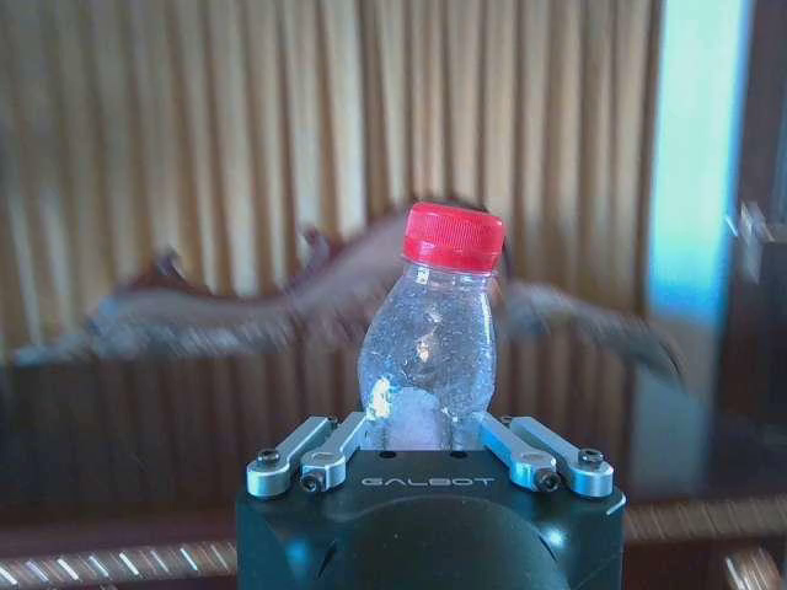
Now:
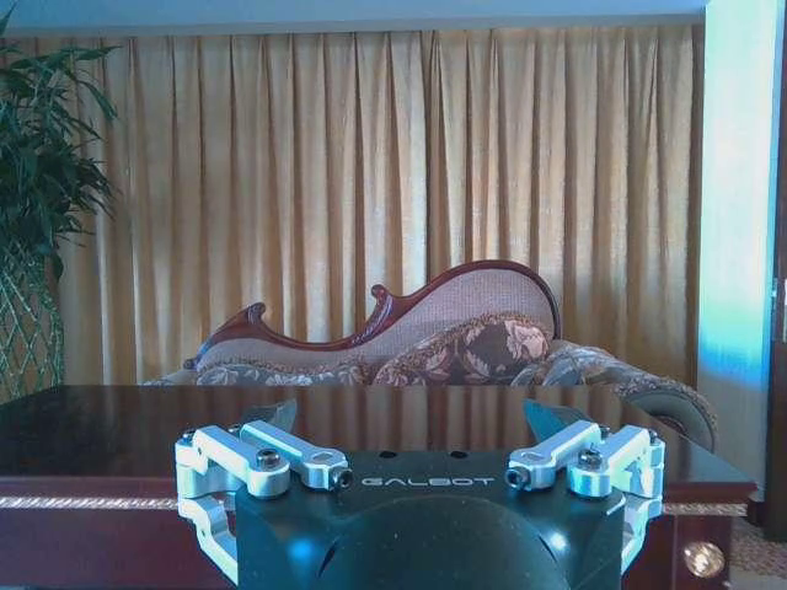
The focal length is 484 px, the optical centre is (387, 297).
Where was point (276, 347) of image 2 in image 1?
[195, 302]
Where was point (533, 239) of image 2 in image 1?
[479, 171]
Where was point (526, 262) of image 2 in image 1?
[474, 197]
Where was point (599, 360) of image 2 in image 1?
[559, 306]
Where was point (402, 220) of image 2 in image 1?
[337, 153]
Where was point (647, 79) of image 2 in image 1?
out of view
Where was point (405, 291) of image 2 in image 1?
[343, 235]
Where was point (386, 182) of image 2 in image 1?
[317, 108]
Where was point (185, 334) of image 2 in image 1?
[88, 291]
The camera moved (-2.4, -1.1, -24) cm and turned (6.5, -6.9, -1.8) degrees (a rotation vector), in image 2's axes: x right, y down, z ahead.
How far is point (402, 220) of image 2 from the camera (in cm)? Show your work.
Match in image 1: (337, 153)
Lens distortion: small
Without the rotation = (337, 153) rotated by (-6.5, 6.9, 1.8) degrees = (400, 211)
Shift in y = 211 - 220 = -9 px, too small to triangulate
Estimated depth ≈ 270.3 cm
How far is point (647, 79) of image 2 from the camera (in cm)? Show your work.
Match in image 1: out of view, so can't triangulate
Estimated depth ≈ 267.3 cm
